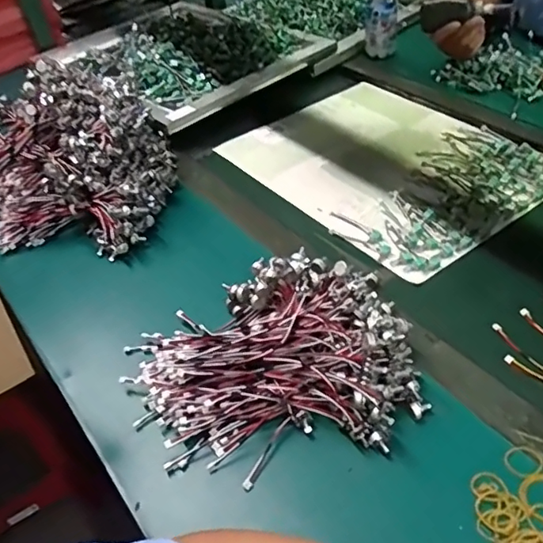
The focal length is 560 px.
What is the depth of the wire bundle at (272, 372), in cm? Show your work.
Edge pixels: (133, 424), (413, 351)
Real span ≈ 29.0 cm
Apparent span = √((413 - 133)² + (424 - 351)²) = 289 px
Depth = focal length × real span / apparent span = 560 × 29.0 / 289 = 56.2 cm
